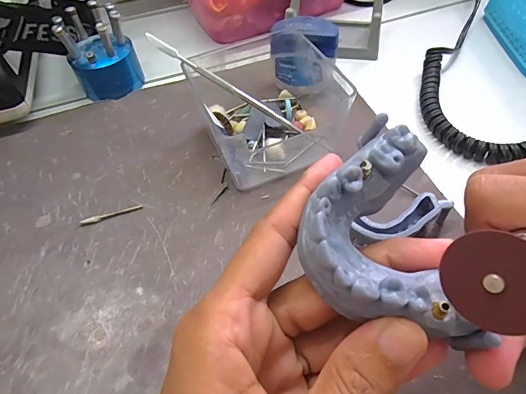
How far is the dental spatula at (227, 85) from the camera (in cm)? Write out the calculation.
Edge pixels: (145, 36), (302, 132)
Real span ≈ 13.5 cm
Span in pixels = √((302 - 145)² + (132 - 36)²) = 184 px
Focal length ≈ 360 px
Distance from the camera = focal length · real span / span in pixels = 360 · 13.5 / 184 = 26.4 cm
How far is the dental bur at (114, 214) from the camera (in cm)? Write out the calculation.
Edge pixels: (79, 223), (142, 207)
Real span ≈ 4.7 cm
Span in pixels = √((142 - 79)² + (223 - 207)²) = 65 px
Distance from the camera = focal length · real span / span in pixels = 360 · 4.7 / 65 = 26.0 cm
